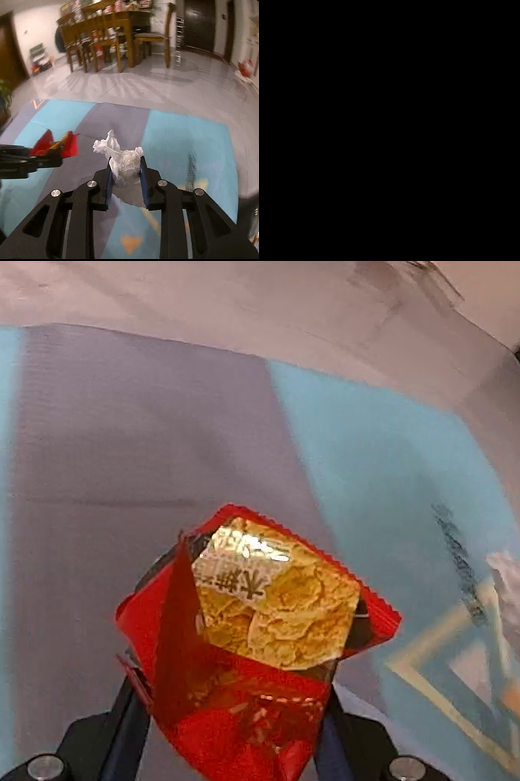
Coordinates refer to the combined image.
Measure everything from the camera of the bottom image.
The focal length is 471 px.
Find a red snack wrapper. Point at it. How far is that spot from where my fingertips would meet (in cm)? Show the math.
Where the fingertips would meet: pixel (228, 685), depth ≈ 13.1 cm
Red snack wrapper: pixel (246, 676), depth ≈ 10.1 cm
Ahead = object depth - fingertip depth = 10.1 - 13.1 = -3.0 cm
Right of the fingertips ≈ 0.4 cm
Down from the fingertips ≈ -1.0 cm
Straight-line distance = √(ahead² + right² + down²) = √((-3.0)² + 0.4² + (-1.0)²) = 3.2 cm
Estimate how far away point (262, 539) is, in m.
0.108
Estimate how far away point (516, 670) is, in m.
0.274
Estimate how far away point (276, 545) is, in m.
0.107
